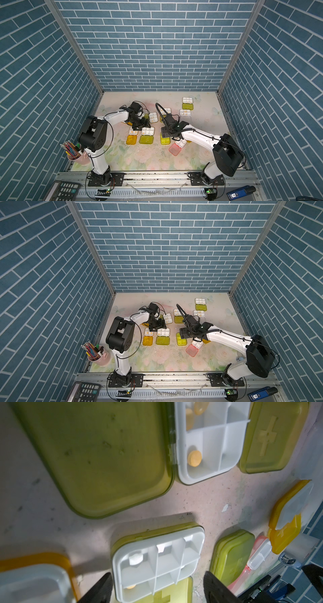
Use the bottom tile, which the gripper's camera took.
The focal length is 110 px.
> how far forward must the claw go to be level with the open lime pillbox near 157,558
0.9cm
